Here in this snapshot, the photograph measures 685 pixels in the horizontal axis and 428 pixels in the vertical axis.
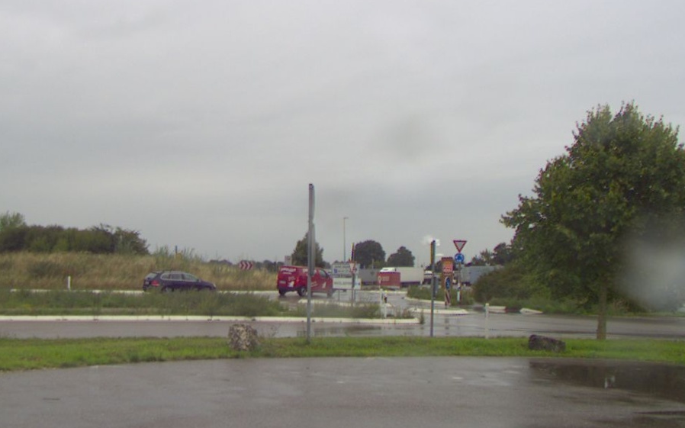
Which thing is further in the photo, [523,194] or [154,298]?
[154,298]

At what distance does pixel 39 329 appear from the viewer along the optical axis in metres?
24.6

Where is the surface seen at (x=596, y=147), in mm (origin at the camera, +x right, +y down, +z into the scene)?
(5738, -1434, 19513)

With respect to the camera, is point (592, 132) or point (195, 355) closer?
point (195, 355)

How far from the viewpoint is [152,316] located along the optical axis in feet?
96.5

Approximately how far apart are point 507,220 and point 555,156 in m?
2.47

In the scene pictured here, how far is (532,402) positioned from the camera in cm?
882

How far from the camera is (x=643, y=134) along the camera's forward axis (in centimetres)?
1949

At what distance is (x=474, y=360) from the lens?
1243 centimetres

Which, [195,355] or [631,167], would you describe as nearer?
[195,355]

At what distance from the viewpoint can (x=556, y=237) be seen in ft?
68.5

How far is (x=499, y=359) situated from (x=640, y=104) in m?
9.83

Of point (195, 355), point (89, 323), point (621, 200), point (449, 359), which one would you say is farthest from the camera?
point (89, 323)

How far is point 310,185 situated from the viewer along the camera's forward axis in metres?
13.7

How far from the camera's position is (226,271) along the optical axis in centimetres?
5308

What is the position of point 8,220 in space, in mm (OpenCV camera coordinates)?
(-30998, 383, 66509)

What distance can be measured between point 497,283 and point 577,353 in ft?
126

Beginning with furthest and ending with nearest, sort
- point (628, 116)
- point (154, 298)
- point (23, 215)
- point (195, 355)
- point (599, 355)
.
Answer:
point (23, 215)
point (154, 298)
point (628, 116)
point (599, 355)
point (195, 355)

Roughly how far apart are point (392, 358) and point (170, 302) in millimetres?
20016

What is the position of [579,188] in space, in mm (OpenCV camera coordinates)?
(5280, -515, 19065)

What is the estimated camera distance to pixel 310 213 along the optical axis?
542 inches

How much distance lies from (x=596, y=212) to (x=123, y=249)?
161 feet

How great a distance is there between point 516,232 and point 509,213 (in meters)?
0.49
